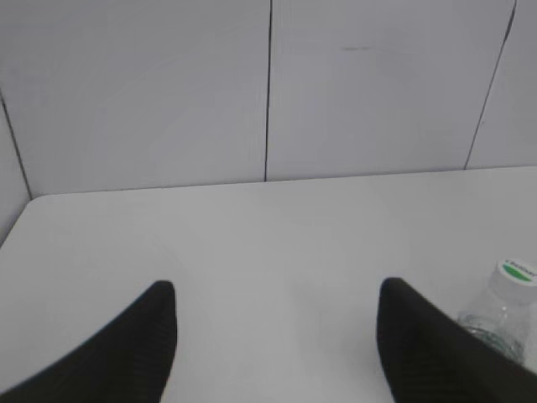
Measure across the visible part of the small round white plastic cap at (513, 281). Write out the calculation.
True size ≈ 3.5 cm
Edge pixels: (513, 259), (513, 302)
Size in pixels = 302 - 259 = 43 px
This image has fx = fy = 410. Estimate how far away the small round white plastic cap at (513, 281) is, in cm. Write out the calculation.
Distance from the camera = focal length × true size / size in pixels = 410 × 3.5 / 43 = 33.4 cm
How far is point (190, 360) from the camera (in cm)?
44.1
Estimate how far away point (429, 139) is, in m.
0.75
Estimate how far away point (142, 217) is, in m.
0.67
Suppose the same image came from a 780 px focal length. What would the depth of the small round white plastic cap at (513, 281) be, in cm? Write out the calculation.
Distance from the camera = focal length × true size / size in pixels = 780 × 3.5 / 43 = 63.5 cm
